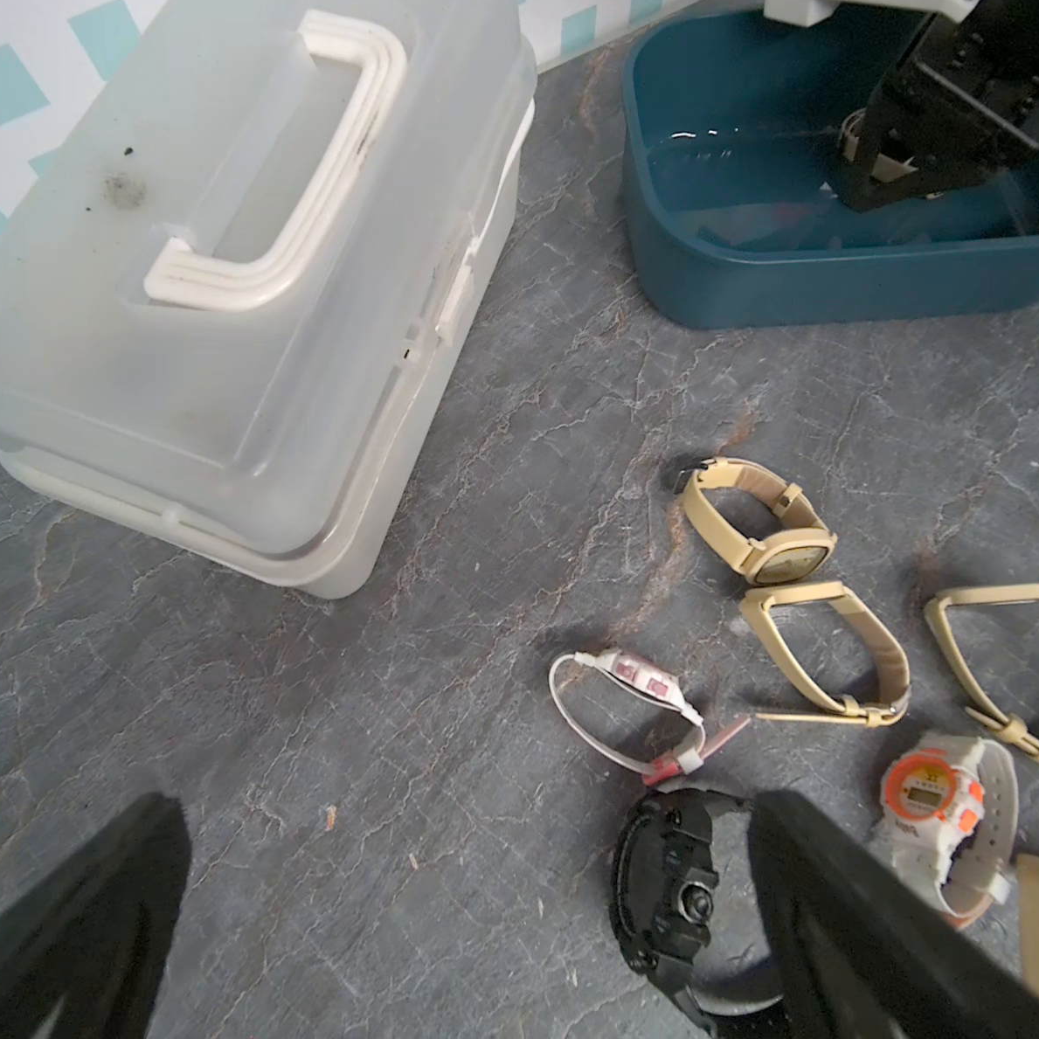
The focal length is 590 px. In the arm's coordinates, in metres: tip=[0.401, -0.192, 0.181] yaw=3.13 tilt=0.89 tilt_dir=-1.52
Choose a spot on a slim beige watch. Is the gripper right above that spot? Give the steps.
Slim beige watch: pixel (778, 560)
Where the gripper would land: (489, 797)
Gap right in the picture ≈ 0.128 m
Gap up in the picture ≈ 0.087 m
Picture right, in the arm's axes = (cos(yaw), sin(yaw)) = (cos(3.13), sin(3.13)) = (-1.000, 0.012)
Picture up, in the arm's axes = (-sin(yaw), cos(yaw)) = (-0.012, -1.000)
Move = gap right × picture right + gap up × picture up = 0.128 × (-1.000, 0.012) + 0.087 × (-0.012, -1.000) = (-0.129, -0.085) m
Goal = tip + move = (0.401, -0.192) + (-0.129, -0.085) = (0.272, -0.277) m
Distance to move = √((-0.129)² + (-0.085)²) = 0.154 m
Lined up (within 0.02 m)? 0.154 ≥ 0.02, so no
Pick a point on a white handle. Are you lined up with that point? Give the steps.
White handle: pixel (190, 280)
Where the gripper would land: (489, 797)
Gap right in the picture ≈ -0.092 m
Gap up in the picture ≈ 0.150 m
Picture right, in the arm's axes = (cos(yaw), sin(yaw)) = (cos(3.13), sin(3.13)) = (-1.000, 0.012)
Picture up, in the arm's axes = (-sin(yaw), cos(yaw)) = (-0.012, -1.000)
Move = gap right × picture right + gap up × picture up = -0.092 × (-1.000, 0.012) + 0.150 × (-0.012, -1.000) = (0.090, -0.151) m
Goal = tip + move = (0.401, -0.192) + (0.090, -0.151) = (0.491, -0.343) m
Distance to move = √(0.090² + (-0.151)²) = 0.176 m
Lined up (within 0.02 m)? 0.176 ≥ 0.02, so no
